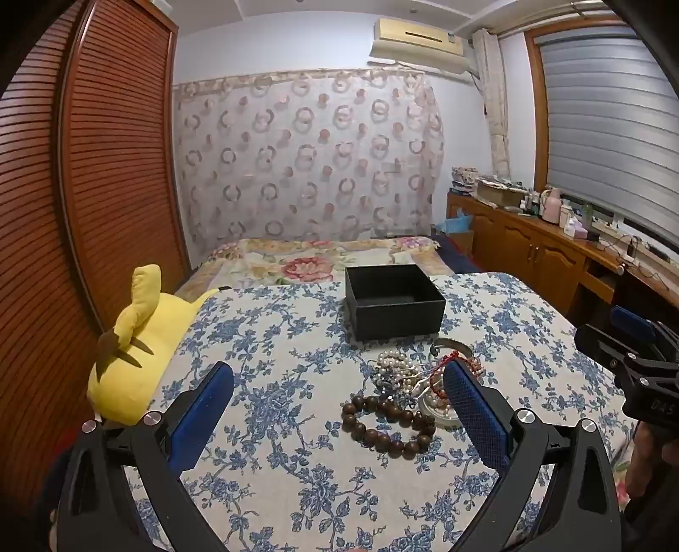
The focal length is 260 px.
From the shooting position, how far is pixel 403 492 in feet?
0.557

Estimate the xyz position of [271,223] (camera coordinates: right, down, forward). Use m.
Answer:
(-0.579, -0.562, 2.138)

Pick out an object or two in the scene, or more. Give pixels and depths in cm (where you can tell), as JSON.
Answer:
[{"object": "flowered bed", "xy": [322, 259], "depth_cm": 135.1}, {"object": "brown wooden bead bracelet", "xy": [384, 424]}, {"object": "slatted wooden wardrobe", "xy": [85, 170]}, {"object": "yellow plush toy", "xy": [136, 340], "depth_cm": 46.0}, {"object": "wooden cabinet", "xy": [530, 246], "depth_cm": 129.7}, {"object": "blue-flowered tablecloth", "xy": [276, 424], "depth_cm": 23.9}]

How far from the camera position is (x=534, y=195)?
1.479 meters

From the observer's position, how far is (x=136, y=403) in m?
0.356

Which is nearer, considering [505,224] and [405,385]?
[405,385]

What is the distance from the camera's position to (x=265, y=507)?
157 millimetres

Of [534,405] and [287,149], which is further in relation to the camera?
[287,149]

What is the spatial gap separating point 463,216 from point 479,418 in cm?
216.3

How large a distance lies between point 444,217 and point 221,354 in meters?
2.466

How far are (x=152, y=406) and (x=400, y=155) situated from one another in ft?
7.553

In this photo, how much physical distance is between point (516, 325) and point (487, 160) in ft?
7.956

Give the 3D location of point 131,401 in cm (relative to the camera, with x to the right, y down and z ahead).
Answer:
(-40.3, 21.7, 35.0)

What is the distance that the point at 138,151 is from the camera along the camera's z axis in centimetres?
71.0

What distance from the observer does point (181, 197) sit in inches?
73.95

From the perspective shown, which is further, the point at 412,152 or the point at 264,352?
the point at 412,152

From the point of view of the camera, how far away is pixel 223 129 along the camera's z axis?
1.693 meters

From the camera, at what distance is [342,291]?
48.3cm
